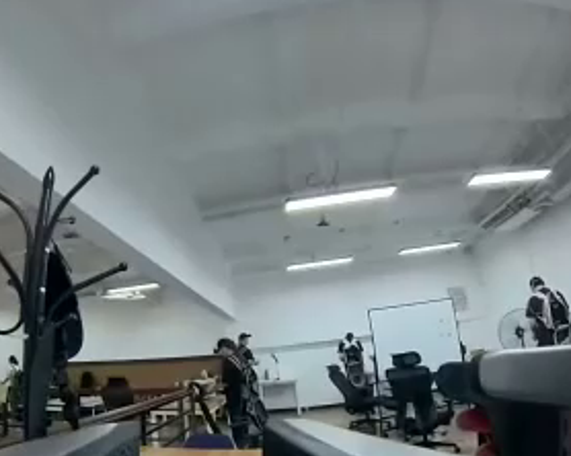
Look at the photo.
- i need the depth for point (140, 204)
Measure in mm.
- 2310 millimeters
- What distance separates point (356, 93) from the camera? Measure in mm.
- 3204 millimeters
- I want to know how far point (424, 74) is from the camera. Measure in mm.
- 3107 millimeters
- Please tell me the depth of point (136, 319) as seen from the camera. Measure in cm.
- 526.4 centimeters
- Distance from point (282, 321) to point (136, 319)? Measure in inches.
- 111.2 inches
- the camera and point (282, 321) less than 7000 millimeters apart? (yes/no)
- Yes
